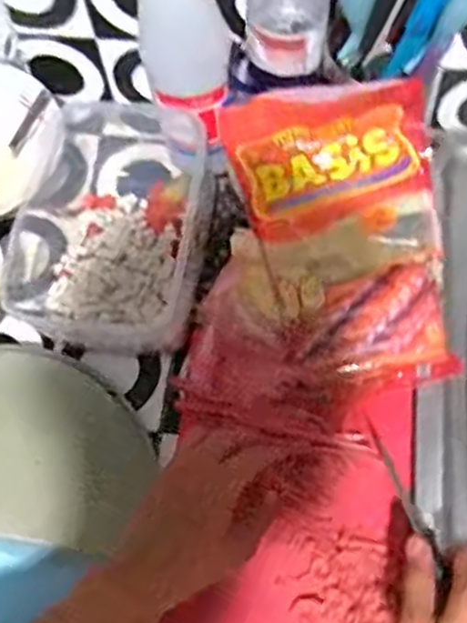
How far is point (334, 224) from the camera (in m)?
0.53
